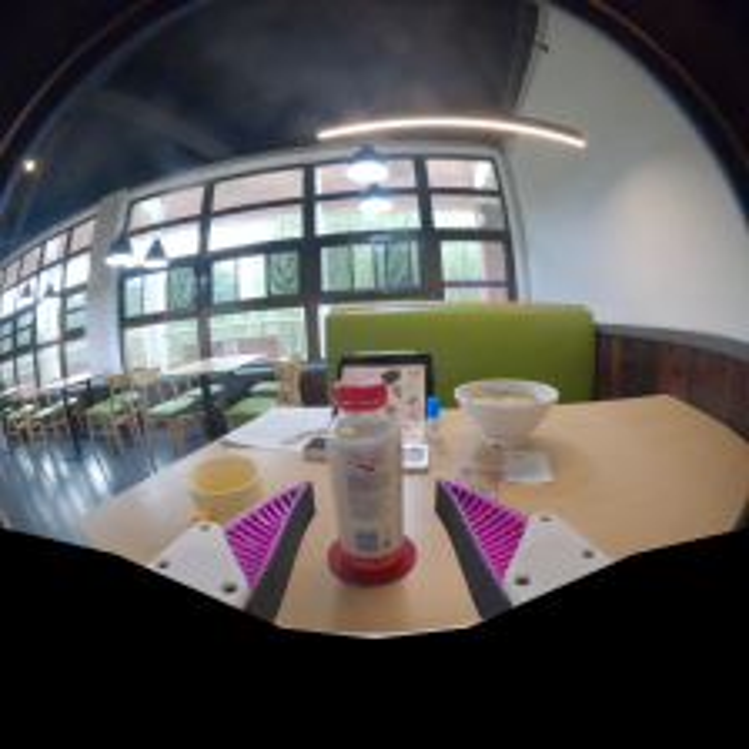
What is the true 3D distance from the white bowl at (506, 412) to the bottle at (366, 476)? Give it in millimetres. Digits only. 309
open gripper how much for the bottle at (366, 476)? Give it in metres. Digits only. 0.05
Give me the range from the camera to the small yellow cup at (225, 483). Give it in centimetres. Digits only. 29
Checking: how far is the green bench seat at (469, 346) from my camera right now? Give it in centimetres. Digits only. 123
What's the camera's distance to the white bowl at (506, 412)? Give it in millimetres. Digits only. 421
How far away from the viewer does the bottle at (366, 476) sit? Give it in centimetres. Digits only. 19
